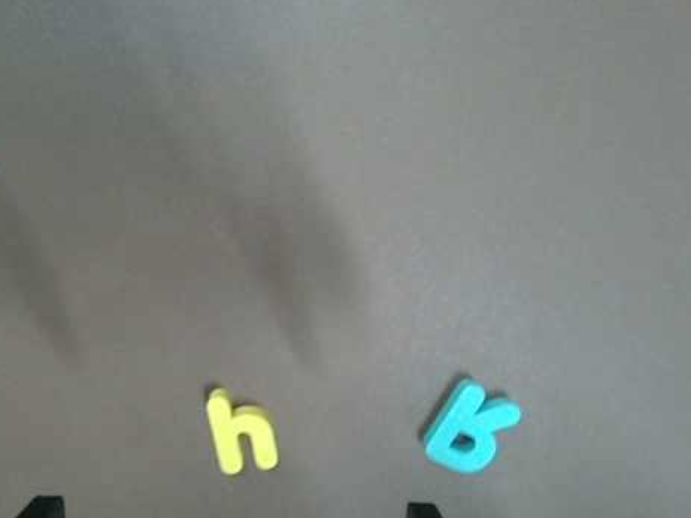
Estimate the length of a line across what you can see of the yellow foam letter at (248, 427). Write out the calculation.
Actual span ≈ 2.3 cm
Endpoints: (212, 436), (269, 423)
Span in the image = √((269 − 212)² + (436 − 423)²) = 58 px
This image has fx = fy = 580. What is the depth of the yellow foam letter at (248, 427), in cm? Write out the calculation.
Depth = focal length × actual span / span in the image = 580 × 2.3 / 58 = 23.0 cm
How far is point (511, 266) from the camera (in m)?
0.21
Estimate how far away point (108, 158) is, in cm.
21.2
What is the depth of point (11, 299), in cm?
22.7
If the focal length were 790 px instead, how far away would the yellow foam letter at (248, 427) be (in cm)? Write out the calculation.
Depth = focal length × actual span / span in the image = 790 × 2.3 / 58 = 31.3 cm
